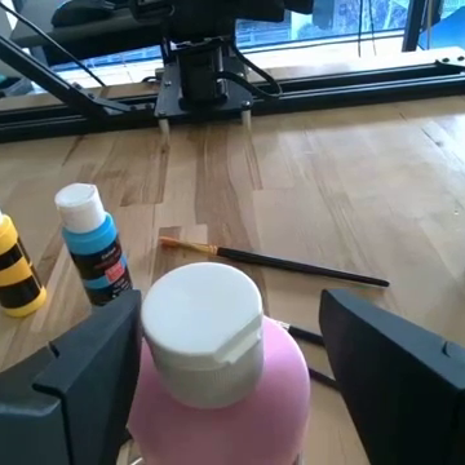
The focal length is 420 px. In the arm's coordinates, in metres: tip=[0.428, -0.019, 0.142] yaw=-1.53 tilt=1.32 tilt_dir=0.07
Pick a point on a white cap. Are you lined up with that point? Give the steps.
White cap: pixel (204, 302)
Spot straight below the gripper: (240, 302)
Offset right in the image ~ -0.008 m
Offset up in the image ~ -0.013 m
Image right, in the arm's axes = (cos(yaw), sin(yaw)) = (cos(-1.53), sin(-1.53)) = (0.041, -0.999)
Image up, in the arm's axes = (-sin(yaw), cos(yaw)) = (0.999, 0.041)
Move = offset right * image right + offset up * image up = -0.008 * (0.041, -0.999) + (-0.013) * (0.999, 0.041) = (-0.013, 0.007) m
Target = tip + move = (0.428, -0.019) + (-0.013, 0.007) = (0.415, -0.012) m
Length of the move = sqrt((-0.013)**2 + 0.007**2) = 0.015 m
Lined up (within 0.02 m)? 0.015 < 0.02, so yes
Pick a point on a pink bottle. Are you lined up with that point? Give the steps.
Pink bottle: pixel (221, 398)
Spot straight below the gripper: (240, 302)
Offset right in the image ~ -0.006 m
Offset up in the image ~ -0.024 m
Image right, in the arm's axes = (cos(yaw), sin(yaw)) = (cos(-1.53), sin(-1.53)) = (0.041, -0.999)
Image up, in the arm's axes = (-sin(yaw), cos(yaw)) = (0.999, 0.041)
Move = offset right * image right + offset up * image up = -0.006 * (0.041, -0.999) + (-0.024) * (0.999, 0.041) = (-0.024, 0.005) m
Target = tip + move = (0.428, -0.019) + (-0.024, 0.005) = (0.404, -0.014) m
Length of the move = sqrt((-0.024)**2 + 0.005**2) = 0.025 m
Lined up (within 0.02 m)? 0.025 >= 0.02, so no
